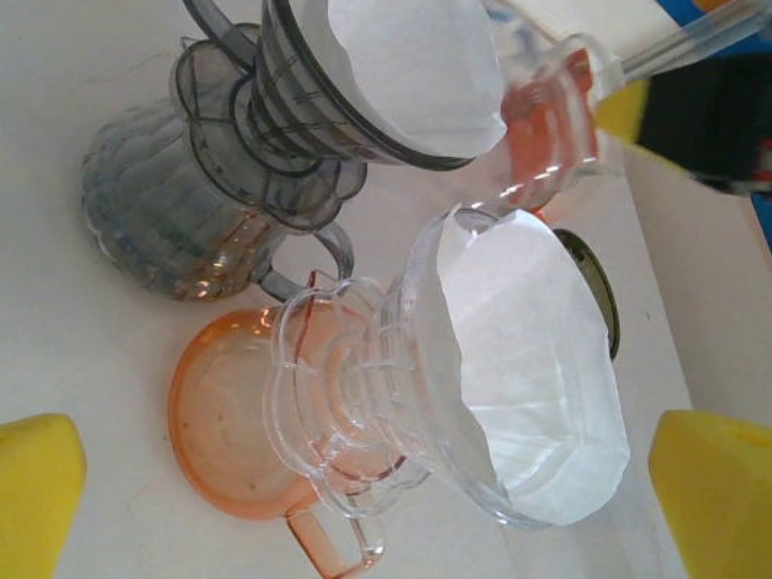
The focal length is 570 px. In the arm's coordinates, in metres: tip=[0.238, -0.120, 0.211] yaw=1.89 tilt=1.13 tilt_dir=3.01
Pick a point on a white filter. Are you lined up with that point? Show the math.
White filter: at (528, 376)
Where the gripper would land if lowered straight down: (26, 502)
Offset right in the picture ≈ 0.130 m
Offset up in the picture ≈ 0.041 m
Picture right, in the arm's axes = (cos(yaw), sin(yaw)) = (cos(1.89), sin(1.89)) = (-0.314, 0.949)
Picture up, in the arm's axes = (-sin(yaw), cos(yaw)) = (-0.949, -0.314)
Move = offset right * picture right + offset up * picture up = 0.130 * (-0.314, 0.949) + 0.041 * (-0.949, -0.314) = (-0.080, 0.110) m
Target = tip + move = (0.238, -0.120) + (-0.080, 0.110) = (0.158, -0.010) m
Distance to move = sqrt((-0.080)^2 + 0.110^2) = 0.136 m
Lined up (within 0.02 m)? 0.136 >= 0.02, so no
